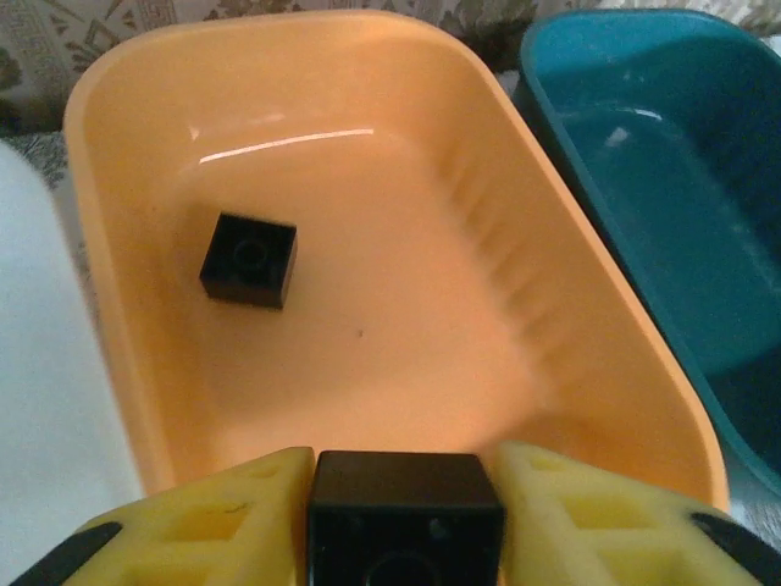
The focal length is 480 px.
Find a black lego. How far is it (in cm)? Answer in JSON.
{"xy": [405, 501], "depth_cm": 7.1}
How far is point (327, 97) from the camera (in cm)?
22.7
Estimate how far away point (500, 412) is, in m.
0.204
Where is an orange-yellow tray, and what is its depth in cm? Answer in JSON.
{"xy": [110, 98], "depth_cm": 16.7}
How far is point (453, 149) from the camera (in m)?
0.230
